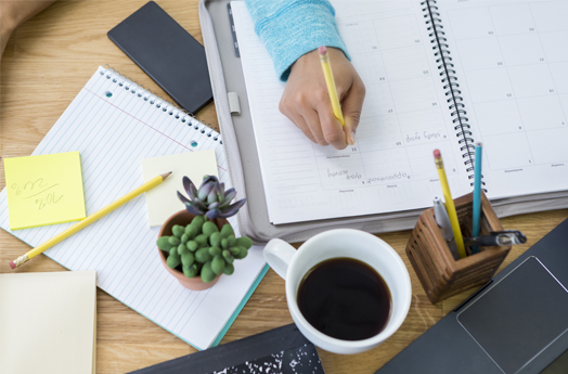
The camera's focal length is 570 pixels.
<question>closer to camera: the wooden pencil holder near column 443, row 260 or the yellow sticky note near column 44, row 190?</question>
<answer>wooden pencil holder</answer>
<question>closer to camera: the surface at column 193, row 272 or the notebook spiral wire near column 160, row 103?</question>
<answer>surface at column 193, row 272</answer>
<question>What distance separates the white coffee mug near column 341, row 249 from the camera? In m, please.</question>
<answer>0.506</answer>
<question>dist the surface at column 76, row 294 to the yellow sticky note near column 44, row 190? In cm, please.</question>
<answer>11.3</answer>
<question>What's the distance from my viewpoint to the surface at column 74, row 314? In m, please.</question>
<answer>0.518</answer>
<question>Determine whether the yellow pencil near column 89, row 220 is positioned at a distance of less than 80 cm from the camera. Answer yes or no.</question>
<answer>yes</answer>
